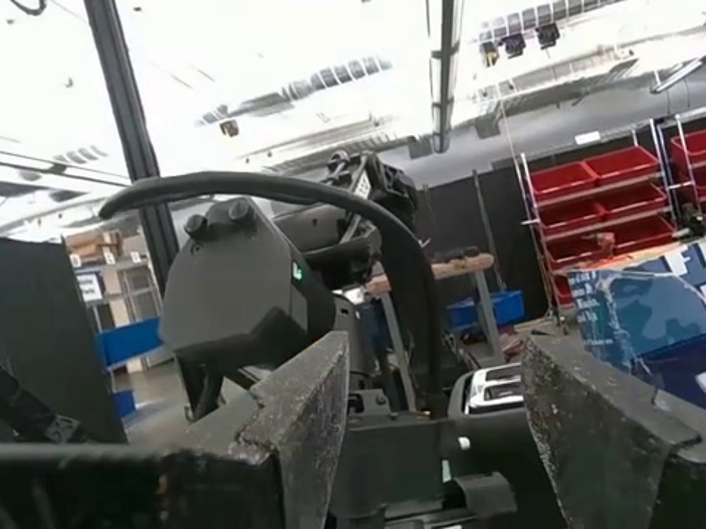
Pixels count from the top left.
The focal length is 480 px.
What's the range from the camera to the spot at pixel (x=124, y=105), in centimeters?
71.0 cm
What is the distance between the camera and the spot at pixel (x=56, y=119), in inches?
150.3 in
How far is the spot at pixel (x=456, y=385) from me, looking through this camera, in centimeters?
39.5 cm
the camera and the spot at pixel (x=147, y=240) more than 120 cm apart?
no
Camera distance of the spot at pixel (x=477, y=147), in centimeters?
472.2 cm
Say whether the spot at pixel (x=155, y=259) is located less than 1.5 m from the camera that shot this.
yes
